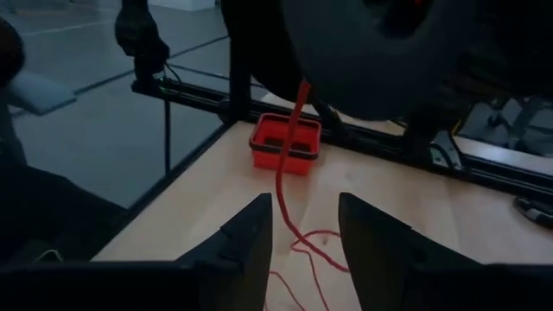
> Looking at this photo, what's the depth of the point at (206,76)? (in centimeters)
277.2 cm
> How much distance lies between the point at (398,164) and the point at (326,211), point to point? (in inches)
8.2 in
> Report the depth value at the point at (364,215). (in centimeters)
8.2 cm
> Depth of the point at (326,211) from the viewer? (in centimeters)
41.3 cm
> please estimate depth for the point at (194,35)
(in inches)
153.5 in
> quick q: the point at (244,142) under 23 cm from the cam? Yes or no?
no
